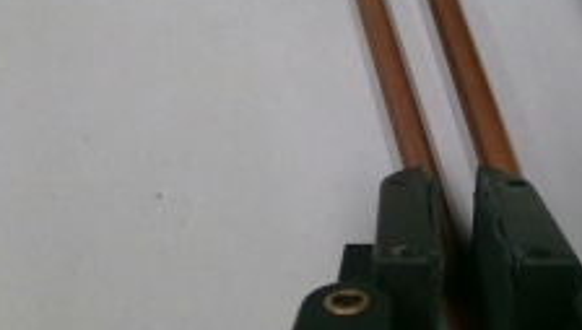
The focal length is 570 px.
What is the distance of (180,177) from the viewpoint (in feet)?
0.401

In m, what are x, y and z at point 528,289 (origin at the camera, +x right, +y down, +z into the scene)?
(0.029, 0.015, 0.065)

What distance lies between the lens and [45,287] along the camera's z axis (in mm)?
119

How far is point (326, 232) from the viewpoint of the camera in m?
0.113

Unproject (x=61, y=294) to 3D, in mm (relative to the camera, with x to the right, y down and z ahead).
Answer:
(-44, 25, 118)

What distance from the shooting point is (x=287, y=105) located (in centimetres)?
12.4

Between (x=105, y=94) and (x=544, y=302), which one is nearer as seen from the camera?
(x=544, y=302)

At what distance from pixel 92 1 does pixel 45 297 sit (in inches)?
2.67

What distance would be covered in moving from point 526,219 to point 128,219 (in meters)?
0.080

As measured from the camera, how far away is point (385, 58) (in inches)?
4.86

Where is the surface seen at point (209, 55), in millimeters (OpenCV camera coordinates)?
(-17, -24, 131)

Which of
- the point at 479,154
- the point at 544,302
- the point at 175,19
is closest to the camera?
the point at 544,302

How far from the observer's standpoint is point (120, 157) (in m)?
0.126

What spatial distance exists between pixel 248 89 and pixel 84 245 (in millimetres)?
46

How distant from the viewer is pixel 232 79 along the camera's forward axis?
5.06 inches

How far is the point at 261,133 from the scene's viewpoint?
0.123m

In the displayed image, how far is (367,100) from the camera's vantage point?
0.121 m

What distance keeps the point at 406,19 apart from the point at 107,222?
0.077m

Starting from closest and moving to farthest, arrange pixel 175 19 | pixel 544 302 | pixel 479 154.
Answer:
pixel 544 302 < pixel 479 154 < pixel 175 19

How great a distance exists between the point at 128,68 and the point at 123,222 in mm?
35

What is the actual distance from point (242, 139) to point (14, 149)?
4.8 cm

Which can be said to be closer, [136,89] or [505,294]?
[505,294]

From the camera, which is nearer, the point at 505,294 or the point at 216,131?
the point at 505,294
